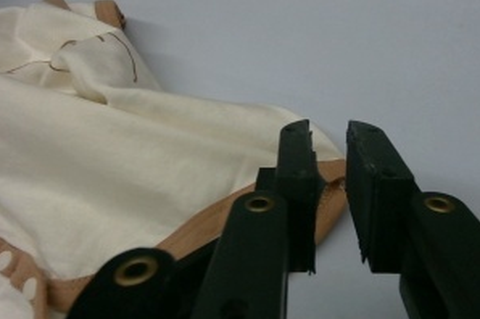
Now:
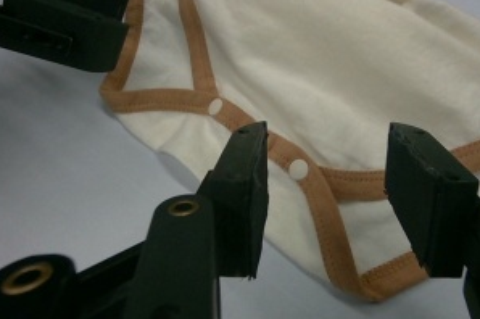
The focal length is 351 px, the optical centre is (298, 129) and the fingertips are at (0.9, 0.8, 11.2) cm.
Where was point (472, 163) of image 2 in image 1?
[190, 242]
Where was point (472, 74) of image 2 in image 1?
[179, 152]
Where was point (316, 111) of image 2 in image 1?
[50, 221]
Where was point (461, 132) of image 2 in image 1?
[176, 213]
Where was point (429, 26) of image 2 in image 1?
[124, 117]
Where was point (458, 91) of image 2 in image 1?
[164, 173]
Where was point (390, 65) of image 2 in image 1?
[95, 163]
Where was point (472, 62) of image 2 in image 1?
[175, 140]
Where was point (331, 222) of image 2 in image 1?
out of view
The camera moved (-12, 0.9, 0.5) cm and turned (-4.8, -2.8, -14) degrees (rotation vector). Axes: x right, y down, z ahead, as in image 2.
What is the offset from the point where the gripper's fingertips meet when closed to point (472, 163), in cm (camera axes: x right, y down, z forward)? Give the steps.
In image 1: (190, 242)
Lens distortion: small
With the camera's turn undone = (190, 242) rotated by (4.8, 2.8, 14) degrees = (191, 183)
Parallax in x = 191 - 472 = -281 px
Pixels from centre = 191 - 298 = -107 px
Depth = (focal length * move right - pixels from centre * move ahead) / parallax = (351 * (-12) - (-107) * 0.5) / (-281) = (-4212 - (-53.5)) / (-281) = -4158.5 / (-281) = 14.8 cm
Right of the camera = (x - centre x) * depth / focal length = (472 - 298) * 14.8 / 351 = 7.3 cm
Down from the camera = (y - centre y) * depth / focal length = (163 - 129) * 14.8 / 351 = 1.4 cm
Offset = (right, down, depth) - fingertips = (7.3, 1.4, 14.8) - (0.9, 0.8, 11.2) = (6.4, 0.6, 3.6) cm
If I closed now, would that point be between the fingertips? no
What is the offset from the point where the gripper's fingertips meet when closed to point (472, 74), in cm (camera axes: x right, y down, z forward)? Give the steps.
In image 1: (179, 152)
Lens distortion: small
With the camera's turn undone = (179, 152) rotated by (4.8, 2.8, 14) degrees = (199, 96)
Parallax in x = 199 - 472 = -273 px
Pixels from centre = 199 - 298 = -99 px
Depth = (focal length * move right - pixels from centre * move ahead) / parallax = (351 * (-12) - (-99) * 0.5) / (-273) = (-4212 - (-49.5)) / (-273) = -4162.5 / (-273) = 15.2 cm
Right of the camera = (x - centre x) * depth / focal length = (472 - 298) * 15.2 / 351 = 7.5 cm
Down from the camera = (y - centre y) * depth / focal length = (74 - 129) * 15.2 / 351 = -2.4 cm
Offset = (right, down, depth) - fingertips = (7.5, -2.4, 15.2) - (0.9, 0.8, 11.2) = (6.6, -3.2, 4.0) cm
If I closed now, would that point be between the fingertips? no
